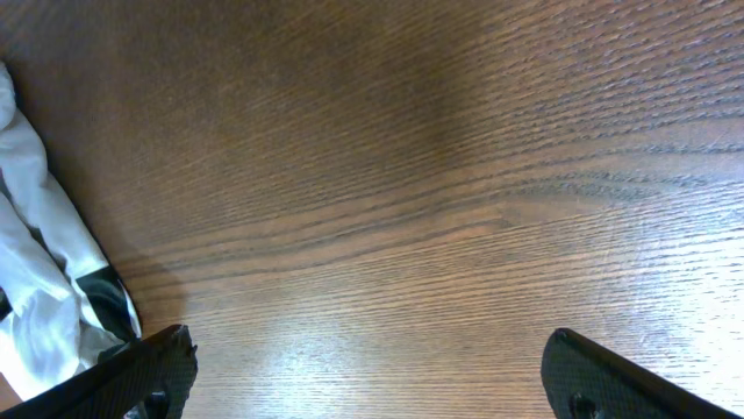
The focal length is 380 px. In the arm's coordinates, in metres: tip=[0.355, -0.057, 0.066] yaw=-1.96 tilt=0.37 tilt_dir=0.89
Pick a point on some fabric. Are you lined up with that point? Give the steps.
Fabric: pixel (68, 318)
Going straight down, the gripper lands at: (431, 238)
Gap right in the picture ~ -0.244 m
Gap up in the picture ~ -0.091 m
Picture right, in the arm's axes = (cos(yaw), sin(yaw)) = (cos(-1.96), sin(-1.96)) = (-0.379, -0.925)
Picture up, in the arm's axes = (-sin(yaw), cos(yaw)) = (0.925, -0.379)
Move = gap right * picture right + gap up * picture up = -0.244 * (-0.379, -0.925) + (-0.091) * (0.925, -0.379) = (0.008, 0.260) m
New position = tip + move = (0.355, -0.057) + (0.008, 0.260) = (0.363, 0.203) m
Length of the move = sqrt(0.008**2 + 0.260**2) = 0.260 m
Lined up (within 0.02 m)? 0.260 >= 0.02, so no
